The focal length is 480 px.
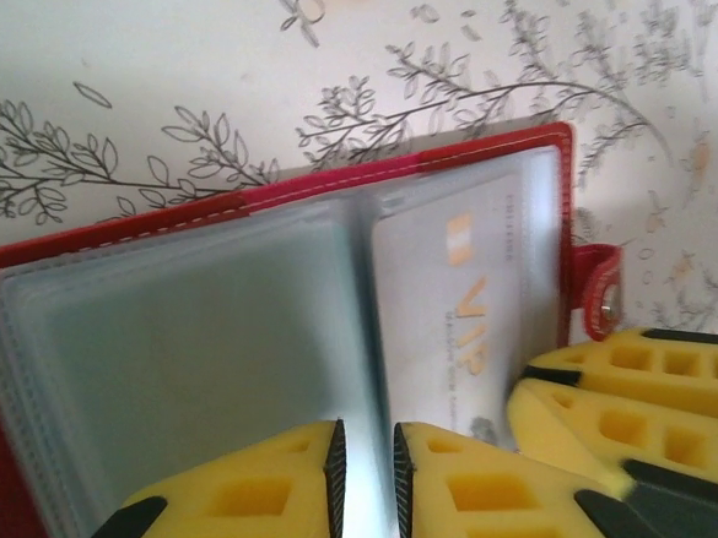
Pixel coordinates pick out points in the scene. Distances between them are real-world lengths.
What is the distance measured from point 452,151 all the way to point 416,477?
0.078 m

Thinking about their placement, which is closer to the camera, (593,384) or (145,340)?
(145,340)

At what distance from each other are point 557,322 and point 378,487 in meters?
0.077

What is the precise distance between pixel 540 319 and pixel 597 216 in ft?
0.155

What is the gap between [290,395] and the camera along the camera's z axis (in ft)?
0.314

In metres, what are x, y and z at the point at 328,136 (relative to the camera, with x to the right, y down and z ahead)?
(-0.006, -0.028, 0.101)

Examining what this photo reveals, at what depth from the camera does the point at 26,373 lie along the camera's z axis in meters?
0.072

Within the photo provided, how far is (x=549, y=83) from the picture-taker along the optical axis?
0.136 metres

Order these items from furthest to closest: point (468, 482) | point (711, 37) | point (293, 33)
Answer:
point (711, 37) → point (293, 33) → point (468, 482)

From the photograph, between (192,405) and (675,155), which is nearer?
(192,405)

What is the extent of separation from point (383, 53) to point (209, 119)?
0.138 ft

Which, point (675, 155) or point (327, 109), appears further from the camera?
point (675, 155)

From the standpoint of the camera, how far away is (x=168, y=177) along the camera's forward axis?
0.279 ft

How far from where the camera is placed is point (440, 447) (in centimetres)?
7.9

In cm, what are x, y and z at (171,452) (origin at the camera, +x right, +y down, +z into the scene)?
(-3.4, 3.3, 8.5)

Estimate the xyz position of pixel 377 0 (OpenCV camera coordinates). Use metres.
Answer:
(0.004, -0.057, 0.101)

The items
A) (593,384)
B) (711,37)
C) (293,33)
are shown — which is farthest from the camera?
(711,37)

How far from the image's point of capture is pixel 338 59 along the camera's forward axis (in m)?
0.099

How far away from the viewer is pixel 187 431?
0.281 ft

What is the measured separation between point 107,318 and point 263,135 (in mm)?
44

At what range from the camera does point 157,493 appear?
0.065m

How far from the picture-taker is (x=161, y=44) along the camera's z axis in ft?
0.263
